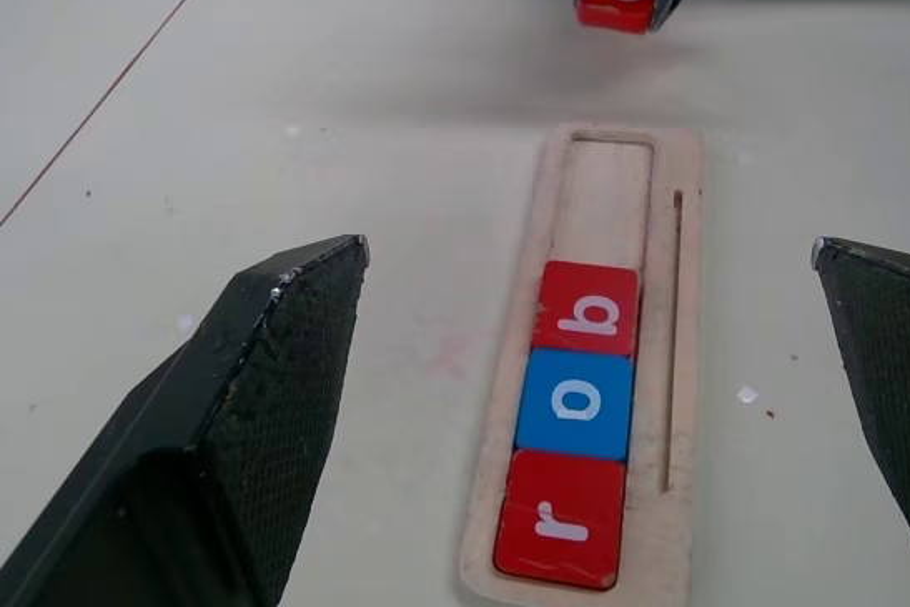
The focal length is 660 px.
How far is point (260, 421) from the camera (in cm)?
6.6
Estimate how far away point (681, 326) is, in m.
0.199
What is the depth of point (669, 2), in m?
0.265
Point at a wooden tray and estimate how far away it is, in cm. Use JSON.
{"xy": [608, 183], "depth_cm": 23.6}
